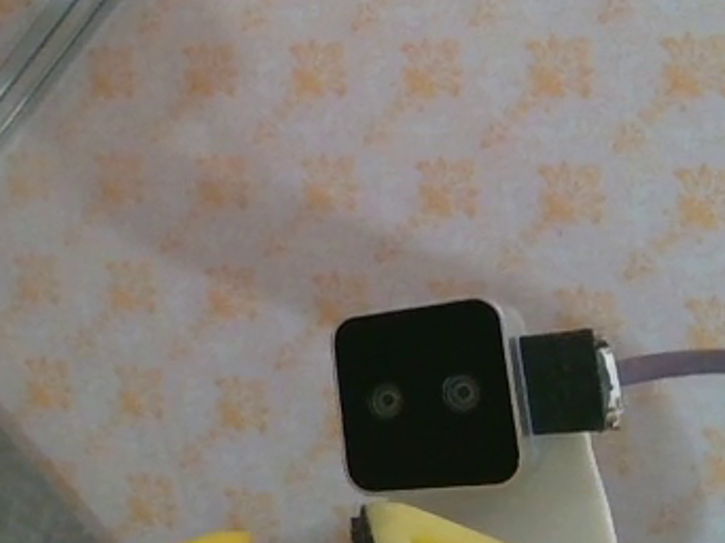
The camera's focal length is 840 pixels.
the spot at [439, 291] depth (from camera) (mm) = 663
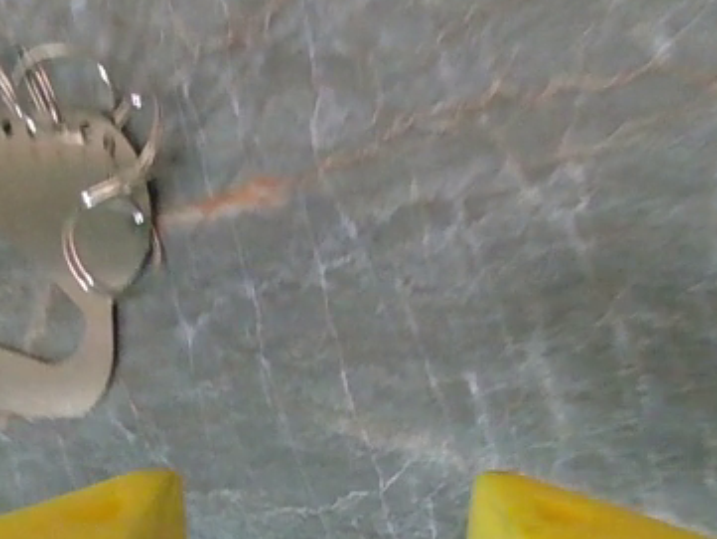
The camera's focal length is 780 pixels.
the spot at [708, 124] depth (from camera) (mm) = 113
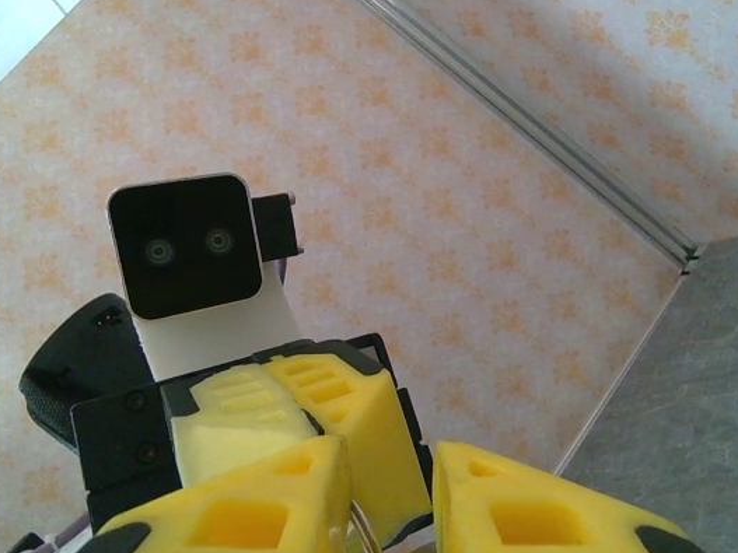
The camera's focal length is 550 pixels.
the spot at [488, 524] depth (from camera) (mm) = 65
